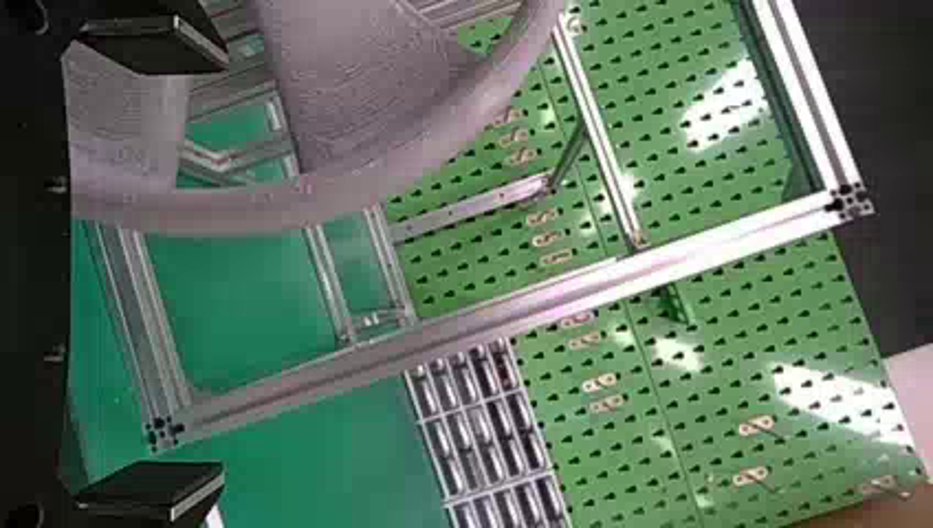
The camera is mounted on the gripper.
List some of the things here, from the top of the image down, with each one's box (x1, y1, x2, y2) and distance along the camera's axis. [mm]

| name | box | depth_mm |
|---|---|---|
| aluminum profile frame | [169, 0, 871, 442] | 271 |
| green perforated metal panel | [387, 2, 794, 317] | 1112 |
| aluminum profile frame | [552, 13, 649, 249] | 658 |
| aluminum profile frame | [284, 154, 356, 345] | 673 |
| aluminum profile frame | [363, 205, 416, 328] | 1091 |
| aluminum profile frame | [88, 224, 194, 427] | 285 |
| green perforated metal panel | [515, 235, 924, 528] | 1067 |

